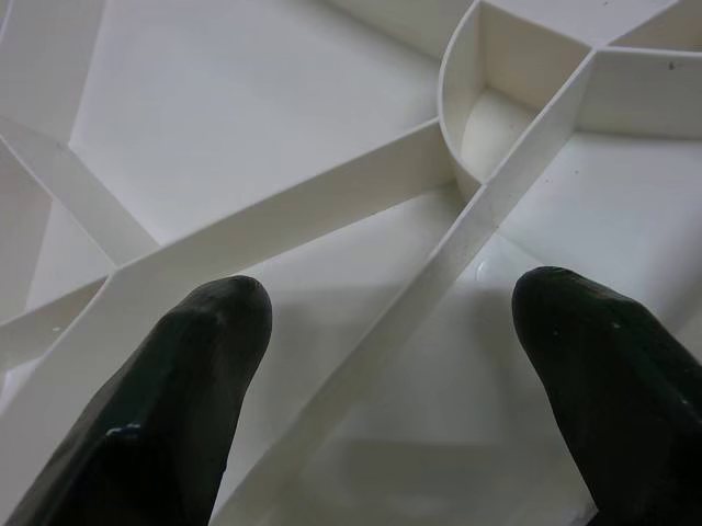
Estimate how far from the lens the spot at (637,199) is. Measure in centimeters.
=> About 11.4 cm.
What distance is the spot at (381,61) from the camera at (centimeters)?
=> Depth: 15.0 cm.
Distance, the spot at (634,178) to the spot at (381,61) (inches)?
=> Somewhere around 3.4 in.
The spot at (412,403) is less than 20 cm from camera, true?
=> yes
